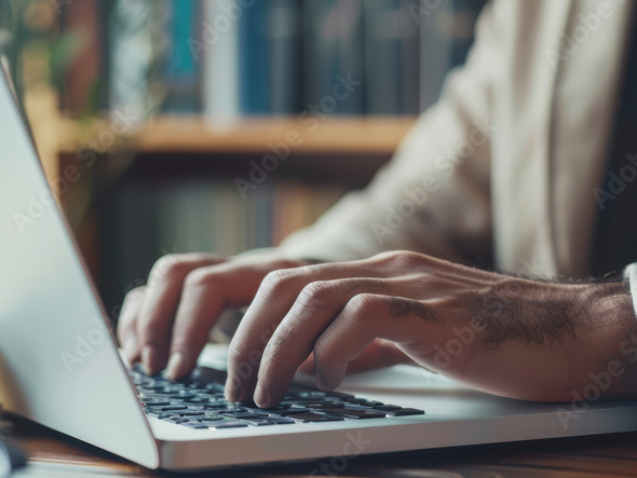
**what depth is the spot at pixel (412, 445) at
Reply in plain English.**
From the lens, the spot at pixel (412, 445) is about 21.9 inches away.

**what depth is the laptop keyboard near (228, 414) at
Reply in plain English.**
From the lens, the laptop keyboard near (228, 414) is about 22.6 inches away.

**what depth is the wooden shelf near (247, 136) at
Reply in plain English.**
From the lens, the wooden shelf near (247, 136) is about 61.7 inches away.

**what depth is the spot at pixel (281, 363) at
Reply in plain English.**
From the lens, the spot at pixel (281, 363) is about 23.2 inches away.

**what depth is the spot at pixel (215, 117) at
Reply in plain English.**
From the lens, the spot at pixel (215, 117) is about 62.7 inches away.

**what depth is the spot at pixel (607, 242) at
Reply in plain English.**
From the lens, the spot at pixel (607, 242) is about 39.5 inches away.

